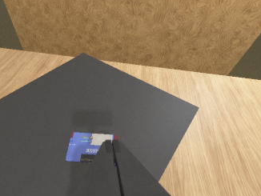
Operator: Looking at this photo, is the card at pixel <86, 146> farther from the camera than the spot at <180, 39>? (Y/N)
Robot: N.
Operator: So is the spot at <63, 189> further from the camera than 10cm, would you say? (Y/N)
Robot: Y.
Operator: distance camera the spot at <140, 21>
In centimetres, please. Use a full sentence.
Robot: The spot at <140, 21> is at a depth of 59.9cm.
